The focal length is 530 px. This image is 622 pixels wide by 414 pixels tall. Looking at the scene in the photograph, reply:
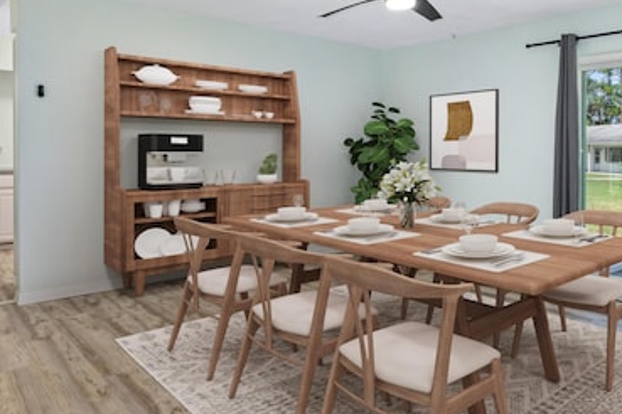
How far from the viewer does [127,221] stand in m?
4.43

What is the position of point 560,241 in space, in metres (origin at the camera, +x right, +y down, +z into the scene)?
(1.24, 0.17, 2.59)

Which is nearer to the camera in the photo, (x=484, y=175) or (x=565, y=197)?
(x=565, y=197)

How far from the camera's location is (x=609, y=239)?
2641 millimetres

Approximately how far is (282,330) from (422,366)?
2.57 feet

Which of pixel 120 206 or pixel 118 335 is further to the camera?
pixel 120 206

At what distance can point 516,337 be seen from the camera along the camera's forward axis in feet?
10.1

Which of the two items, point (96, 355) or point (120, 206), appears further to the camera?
point (120, 206)

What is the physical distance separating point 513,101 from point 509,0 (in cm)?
120

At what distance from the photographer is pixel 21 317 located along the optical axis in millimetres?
4077

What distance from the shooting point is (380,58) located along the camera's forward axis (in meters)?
6.55

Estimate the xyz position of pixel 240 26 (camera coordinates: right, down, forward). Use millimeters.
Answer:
(-710, -1848, 5309)

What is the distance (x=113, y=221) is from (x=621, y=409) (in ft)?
12.4

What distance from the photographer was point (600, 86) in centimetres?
460

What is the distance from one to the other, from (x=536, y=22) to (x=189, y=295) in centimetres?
401

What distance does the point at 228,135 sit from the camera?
5417mm

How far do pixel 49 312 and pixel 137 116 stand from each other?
5.70 feet

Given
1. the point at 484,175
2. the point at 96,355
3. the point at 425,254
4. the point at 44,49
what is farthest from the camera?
the point at 484,175

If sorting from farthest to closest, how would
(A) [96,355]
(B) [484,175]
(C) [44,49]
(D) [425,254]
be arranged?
(B) [484,175]
(C) [44,49]
(A) [96,355]
(D) [425,254]

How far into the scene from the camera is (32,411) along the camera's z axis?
8.76 ft

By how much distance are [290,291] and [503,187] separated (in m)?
2.94

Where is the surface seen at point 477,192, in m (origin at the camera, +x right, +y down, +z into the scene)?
(1.80, -0.16, 5.61)

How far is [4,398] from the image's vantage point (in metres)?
2.81
